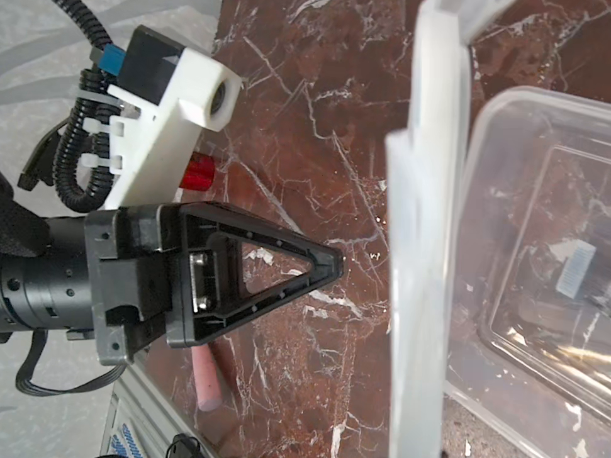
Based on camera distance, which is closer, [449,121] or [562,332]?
[449,121]

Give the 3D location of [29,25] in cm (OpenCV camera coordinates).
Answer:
(-32.1, -23.1, 61.8)

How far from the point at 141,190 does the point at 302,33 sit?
33.1cm

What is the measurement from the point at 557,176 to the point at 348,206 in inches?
8.08

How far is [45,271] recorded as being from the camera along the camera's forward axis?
0.24 metres

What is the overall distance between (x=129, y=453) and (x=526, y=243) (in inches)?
26.00

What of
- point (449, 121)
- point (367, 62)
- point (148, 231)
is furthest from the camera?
point (367, 62)

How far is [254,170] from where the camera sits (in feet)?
1.79

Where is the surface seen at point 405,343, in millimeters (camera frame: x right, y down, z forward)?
(19, 21, 79)

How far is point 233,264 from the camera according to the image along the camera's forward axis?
24.7 cm

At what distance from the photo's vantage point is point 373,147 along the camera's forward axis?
1.322 feet

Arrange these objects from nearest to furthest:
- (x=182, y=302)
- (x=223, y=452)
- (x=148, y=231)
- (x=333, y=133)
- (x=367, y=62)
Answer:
(x=148, y=231)
(x=182, y=302)
(x=367, y=62)
(x=333, y=133)
(x=223, y=452)

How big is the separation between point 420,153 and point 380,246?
1.032ft

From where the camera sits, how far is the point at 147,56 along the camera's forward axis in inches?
9.24

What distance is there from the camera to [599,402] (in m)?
0.23

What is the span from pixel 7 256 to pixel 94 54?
0.10 meters

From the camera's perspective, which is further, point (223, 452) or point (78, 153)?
point (223, 452)

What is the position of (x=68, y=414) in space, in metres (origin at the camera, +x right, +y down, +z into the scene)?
(-0.348, 0.267, 0.758)

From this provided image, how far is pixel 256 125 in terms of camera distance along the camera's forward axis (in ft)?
1.82

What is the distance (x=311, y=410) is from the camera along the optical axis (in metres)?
0.43

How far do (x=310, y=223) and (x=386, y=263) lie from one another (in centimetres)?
11.2

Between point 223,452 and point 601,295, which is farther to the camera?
point 223,452

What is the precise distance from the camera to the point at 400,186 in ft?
0.26
